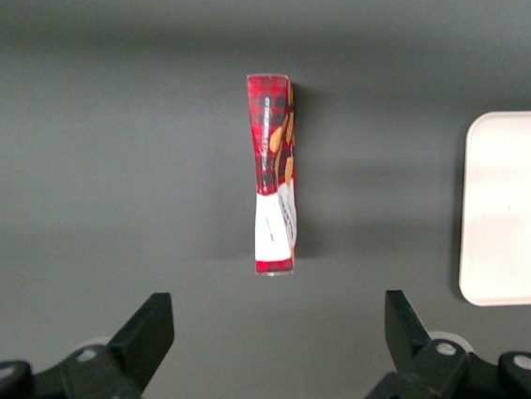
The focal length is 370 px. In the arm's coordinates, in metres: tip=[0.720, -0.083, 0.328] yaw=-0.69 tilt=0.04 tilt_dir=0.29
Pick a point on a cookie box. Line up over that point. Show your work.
Cookie box: at (274, 188)
Going straight down, the gripper lands at: (285, 195)
Offset right in the image ≈ -0.011 m
Offset up in the image ≈ 0.014 m
Image right, in the arm's axes = (cos(yaw), sin(yaw)) = (cos(-0.69), sin(-0.69)) = (0.771, -0.637)
Image up, in the arm's axes = (-sin(yaw), cos(yaw)) = (0.637, 0.771)
Move = offset right · image right + offset up · image up = -0.011 · (0.771, -0.637) + 0.014 · (0.637, 0.771) = (0.000, 0.018) m
Target = tip + move = (0.720, -0.083) + (0.000, 0.018) = (0.720, -0.065) m
Distance to move = √(0.000² + 0.018²) = 0.018 m
Lined up to begin with (within 0.02 m)? 0.018 < 0.02, so yes
